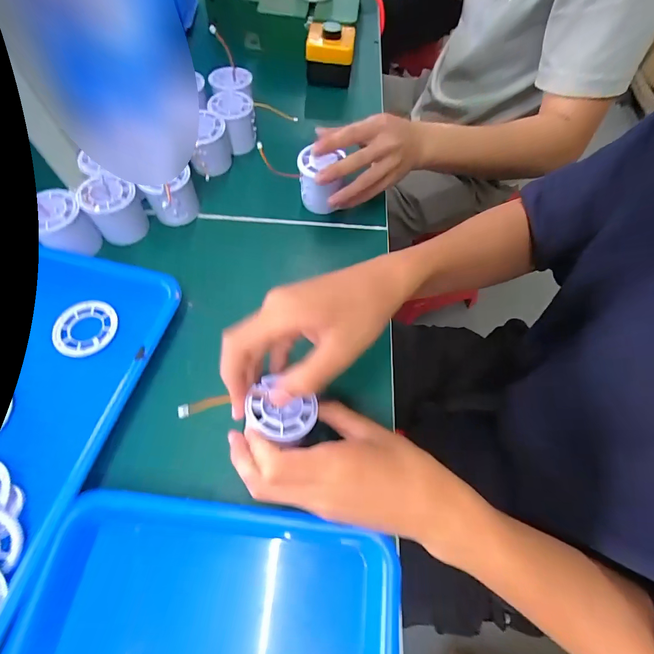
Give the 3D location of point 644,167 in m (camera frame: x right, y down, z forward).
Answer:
(0.213, -0.107, 0.232)

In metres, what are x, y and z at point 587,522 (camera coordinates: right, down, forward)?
(0.209, 0.157, 0.278)

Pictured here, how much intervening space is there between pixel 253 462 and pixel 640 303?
0.970 feet

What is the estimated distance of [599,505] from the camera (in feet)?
0.894

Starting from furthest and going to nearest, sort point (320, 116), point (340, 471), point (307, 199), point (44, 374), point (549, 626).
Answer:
point (320, 116)
point (307, 199)
point (44, 374)
point (549, 626)
point (340, 471)

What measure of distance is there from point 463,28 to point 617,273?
2.120 ft

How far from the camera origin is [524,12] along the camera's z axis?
481 mm

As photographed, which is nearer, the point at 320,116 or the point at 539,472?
the point at 539,472

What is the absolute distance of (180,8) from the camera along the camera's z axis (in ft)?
1.901

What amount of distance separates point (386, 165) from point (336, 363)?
260 mm

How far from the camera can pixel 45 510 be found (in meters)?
0.271

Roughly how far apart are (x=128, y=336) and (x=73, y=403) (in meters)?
0.074

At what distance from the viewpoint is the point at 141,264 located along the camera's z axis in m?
0.417

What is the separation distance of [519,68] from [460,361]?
1.561 feet

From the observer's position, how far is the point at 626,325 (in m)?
0.258

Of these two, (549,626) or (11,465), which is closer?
(549,626)

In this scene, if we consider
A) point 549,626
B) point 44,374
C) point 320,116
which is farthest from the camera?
point 320,116

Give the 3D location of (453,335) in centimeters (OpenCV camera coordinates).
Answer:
(19.9, 1.4, 54.5)

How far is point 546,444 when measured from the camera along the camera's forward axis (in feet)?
1.120

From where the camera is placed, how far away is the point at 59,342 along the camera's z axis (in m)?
0.333

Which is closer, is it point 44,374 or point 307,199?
point 44,374

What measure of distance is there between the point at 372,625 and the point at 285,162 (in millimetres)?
531

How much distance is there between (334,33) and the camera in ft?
1.669
